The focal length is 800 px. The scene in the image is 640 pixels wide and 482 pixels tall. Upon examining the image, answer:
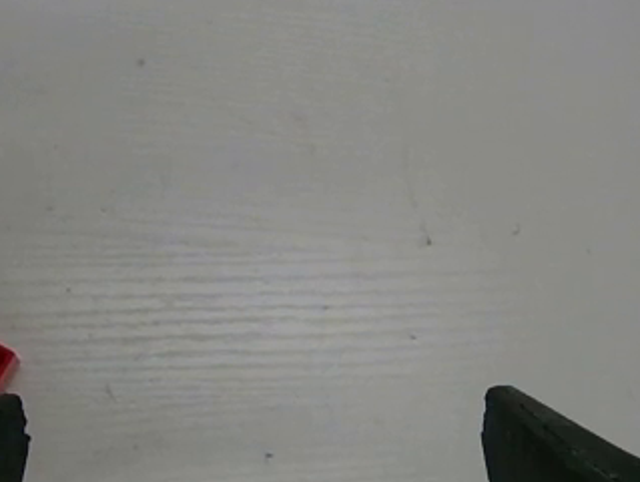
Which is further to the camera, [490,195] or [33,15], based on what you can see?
[490,195]

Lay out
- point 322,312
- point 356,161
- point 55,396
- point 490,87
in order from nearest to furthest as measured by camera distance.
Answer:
1. point 55,396
2. point 322,312
3. point 356,161
4. point 490,87

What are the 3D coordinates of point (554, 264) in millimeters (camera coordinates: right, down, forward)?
(90, 9, 310)

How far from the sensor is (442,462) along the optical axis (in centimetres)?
27.5

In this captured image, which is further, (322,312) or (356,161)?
(356,161)

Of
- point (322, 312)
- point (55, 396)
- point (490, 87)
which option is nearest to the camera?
point (55, 396)

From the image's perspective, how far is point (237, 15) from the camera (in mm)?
306

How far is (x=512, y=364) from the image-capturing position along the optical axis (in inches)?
11.52

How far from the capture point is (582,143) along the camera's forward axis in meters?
0.330

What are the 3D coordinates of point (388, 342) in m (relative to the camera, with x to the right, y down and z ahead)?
(0.024, 0.036, 0.283)

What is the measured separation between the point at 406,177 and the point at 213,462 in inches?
5.01

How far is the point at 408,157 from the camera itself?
30.7 centimetres

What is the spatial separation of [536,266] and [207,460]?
5.69 inches

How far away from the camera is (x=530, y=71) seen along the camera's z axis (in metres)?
0.334

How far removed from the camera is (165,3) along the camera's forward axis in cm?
30.0

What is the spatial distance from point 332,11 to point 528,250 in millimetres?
120

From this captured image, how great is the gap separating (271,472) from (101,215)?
104 mm

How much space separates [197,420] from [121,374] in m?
0.029

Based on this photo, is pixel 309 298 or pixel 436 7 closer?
pixel 309 298

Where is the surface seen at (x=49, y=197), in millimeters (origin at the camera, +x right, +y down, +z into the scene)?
(-92, -14, 266)

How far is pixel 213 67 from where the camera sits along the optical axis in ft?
0.974

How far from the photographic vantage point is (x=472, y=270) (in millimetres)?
299

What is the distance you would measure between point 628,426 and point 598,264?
0.207ft
